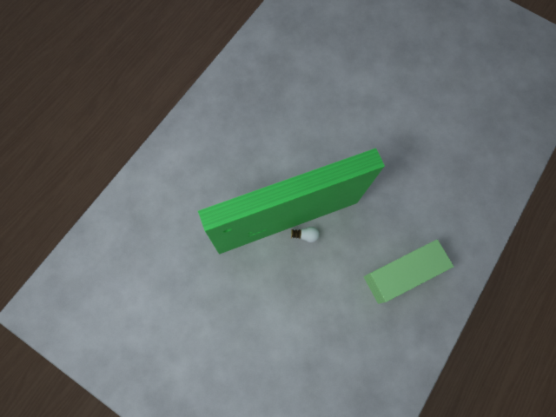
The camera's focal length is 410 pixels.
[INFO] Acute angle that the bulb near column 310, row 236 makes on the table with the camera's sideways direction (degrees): 2
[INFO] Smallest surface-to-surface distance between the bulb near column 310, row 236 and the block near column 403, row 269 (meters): 0.083
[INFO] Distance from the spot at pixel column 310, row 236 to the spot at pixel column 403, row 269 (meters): 0.132
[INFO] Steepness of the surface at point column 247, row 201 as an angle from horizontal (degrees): 0
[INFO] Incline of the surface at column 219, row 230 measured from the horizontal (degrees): 90
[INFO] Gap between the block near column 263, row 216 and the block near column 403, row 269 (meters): 0.099
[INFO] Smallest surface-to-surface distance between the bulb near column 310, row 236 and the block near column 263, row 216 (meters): 0.004
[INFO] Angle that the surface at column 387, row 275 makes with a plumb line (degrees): 90
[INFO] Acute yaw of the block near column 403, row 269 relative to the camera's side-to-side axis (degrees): 26
